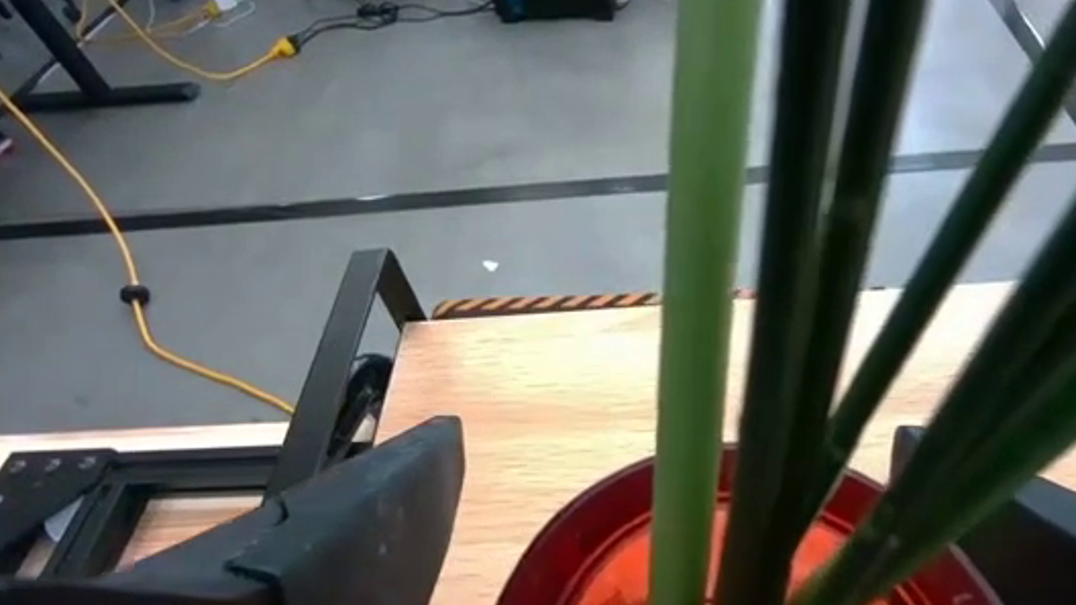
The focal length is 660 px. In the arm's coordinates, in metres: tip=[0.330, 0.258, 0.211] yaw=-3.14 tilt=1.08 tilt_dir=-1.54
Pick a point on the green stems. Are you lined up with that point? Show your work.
Green stems: at (706, 278)
Spot straight below the gripper: (687, 583)
Error right in the picture: about -0.001 m
Error up in the picture: about -0.026 m, ignoring height (the point only appears above the landing spot because of the viewpoint)
Picture right, in the arm's axes = (cos(yaw), sin(yaw)) = (cos(-3.14), sin(-3.14)) = (-1.000, -0.002)
Picture up, in the arm's axes = (-sin(yaw), cos(yaw)) = (0.002, -1.000)
Move = error right * picture right + error up * picture up = -0.001 * (-1.000, -0.002) + (-0.026) * (0.002, -1.000) = (0.001, 0.026) m
Target = tip + move = (0.330, 0.258) + (0.001, 0.026) = (0.331, 0.284) m
Distance to move = sqrt(0.001^2 + 0.026^2) = 0.026 m
Lined up (within 0.02 m)? 0.026 >= 0.02, so no
